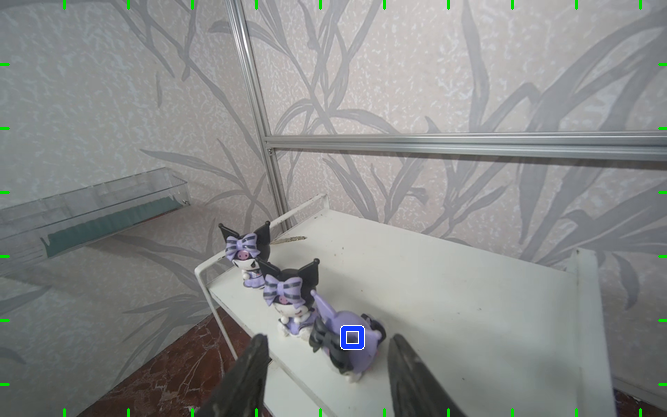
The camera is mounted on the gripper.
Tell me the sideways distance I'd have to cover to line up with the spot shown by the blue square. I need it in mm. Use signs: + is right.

17

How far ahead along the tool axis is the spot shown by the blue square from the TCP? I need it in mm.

29

